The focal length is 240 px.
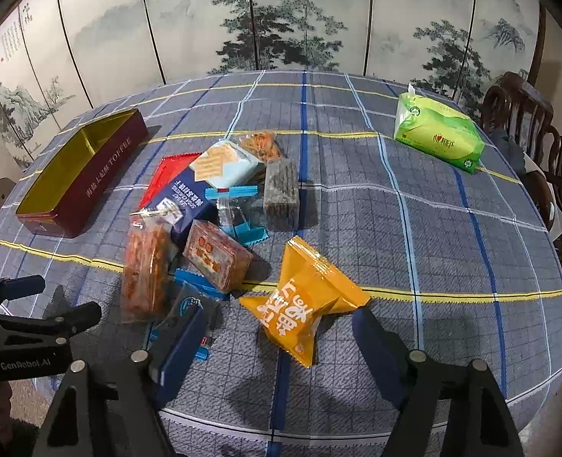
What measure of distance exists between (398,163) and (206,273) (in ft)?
0.820

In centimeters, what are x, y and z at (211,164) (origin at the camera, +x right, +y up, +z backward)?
(-6.4, 6.1, -20.9)

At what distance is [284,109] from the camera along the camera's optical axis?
0.342 meters

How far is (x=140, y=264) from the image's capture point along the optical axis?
6.25 inches

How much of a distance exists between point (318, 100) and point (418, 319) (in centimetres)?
37.4

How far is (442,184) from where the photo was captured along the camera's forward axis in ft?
0.781

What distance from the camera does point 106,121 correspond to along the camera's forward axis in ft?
1.053

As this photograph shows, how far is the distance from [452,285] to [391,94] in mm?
442

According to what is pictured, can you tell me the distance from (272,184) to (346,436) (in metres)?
0.194

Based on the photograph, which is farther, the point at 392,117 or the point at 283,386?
the point at 392,117

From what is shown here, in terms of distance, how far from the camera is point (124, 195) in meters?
0.244

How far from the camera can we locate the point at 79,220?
0.701ft

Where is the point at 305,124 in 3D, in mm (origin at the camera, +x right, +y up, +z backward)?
(36, 149, -313)

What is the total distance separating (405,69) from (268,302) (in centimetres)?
120.4

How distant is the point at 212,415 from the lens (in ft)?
0.358

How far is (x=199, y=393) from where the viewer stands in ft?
0.396

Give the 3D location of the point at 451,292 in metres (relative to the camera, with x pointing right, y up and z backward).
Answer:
(0.149, -0.053, -0.160)

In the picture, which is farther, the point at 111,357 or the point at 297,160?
the point at 297,160

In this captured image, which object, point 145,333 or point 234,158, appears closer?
point 145,333

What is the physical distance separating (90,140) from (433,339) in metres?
0.615

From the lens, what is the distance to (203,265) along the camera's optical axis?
16.3cm

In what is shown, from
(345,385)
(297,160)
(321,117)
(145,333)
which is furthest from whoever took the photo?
(321,117)

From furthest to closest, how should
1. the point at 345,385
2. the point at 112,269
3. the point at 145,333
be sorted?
the point at 112,269
the point at 145,333
the point at 345,385
